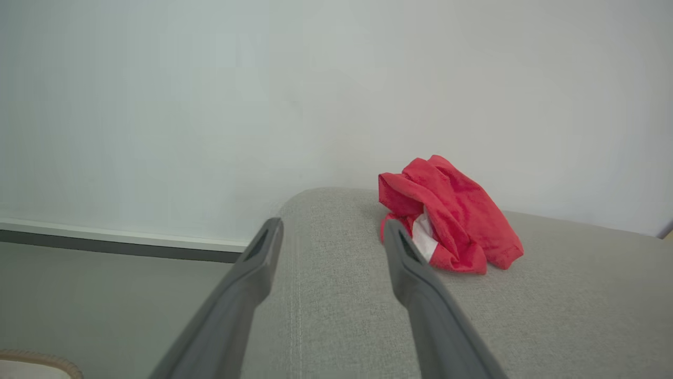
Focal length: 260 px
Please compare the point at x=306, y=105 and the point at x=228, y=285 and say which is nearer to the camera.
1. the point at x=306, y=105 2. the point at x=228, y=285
2
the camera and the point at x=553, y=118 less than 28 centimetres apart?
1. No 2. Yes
1
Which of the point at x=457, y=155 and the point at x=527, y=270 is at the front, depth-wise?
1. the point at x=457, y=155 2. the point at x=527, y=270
2
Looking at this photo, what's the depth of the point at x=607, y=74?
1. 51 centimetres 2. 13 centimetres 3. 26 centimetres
1
